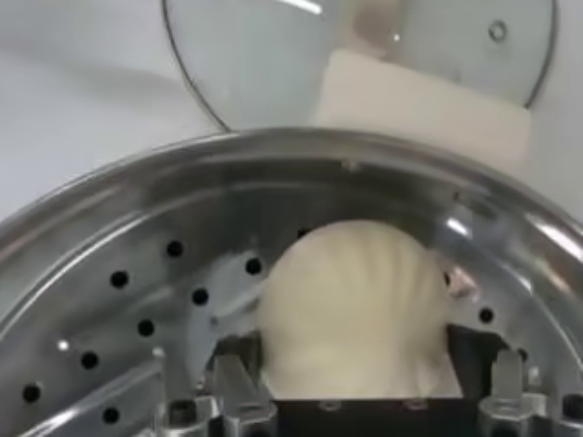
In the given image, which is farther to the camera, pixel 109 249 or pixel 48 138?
pixel 48 138

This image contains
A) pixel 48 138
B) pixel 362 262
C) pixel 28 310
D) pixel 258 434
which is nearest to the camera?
pixel 258 434

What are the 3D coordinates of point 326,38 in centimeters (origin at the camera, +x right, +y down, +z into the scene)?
(2.5, -12.5, 41.4)

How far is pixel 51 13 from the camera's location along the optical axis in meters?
0.410

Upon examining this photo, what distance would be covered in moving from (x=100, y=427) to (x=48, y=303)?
0.193 ft

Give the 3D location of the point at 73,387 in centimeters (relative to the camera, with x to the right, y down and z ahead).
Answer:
(-9.3, 7.2, 26.4)

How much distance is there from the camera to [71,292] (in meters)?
0.256

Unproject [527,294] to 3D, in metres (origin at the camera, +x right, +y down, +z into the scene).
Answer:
(0.100, 0.032, 0.248)

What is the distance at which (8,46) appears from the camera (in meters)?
0.407

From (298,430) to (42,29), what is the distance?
1.167 feet

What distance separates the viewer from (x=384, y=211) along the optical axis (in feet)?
0.843

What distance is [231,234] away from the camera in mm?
262

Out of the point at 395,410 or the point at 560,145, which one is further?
the point at 560,145

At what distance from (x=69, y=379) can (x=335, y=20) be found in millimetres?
286

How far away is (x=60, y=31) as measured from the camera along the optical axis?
1.340ft

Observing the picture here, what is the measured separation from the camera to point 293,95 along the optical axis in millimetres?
408

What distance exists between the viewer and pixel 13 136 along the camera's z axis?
39.9 centimetres

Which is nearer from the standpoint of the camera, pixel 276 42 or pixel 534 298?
pixel 534 298

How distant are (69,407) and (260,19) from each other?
27.5cm

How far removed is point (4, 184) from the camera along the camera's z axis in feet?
1.297

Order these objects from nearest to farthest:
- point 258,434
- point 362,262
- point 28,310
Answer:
point 258,434, point 362,262, point 28,310

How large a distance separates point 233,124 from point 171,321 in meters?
0.176

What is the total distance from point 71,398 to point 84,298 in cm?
4.5
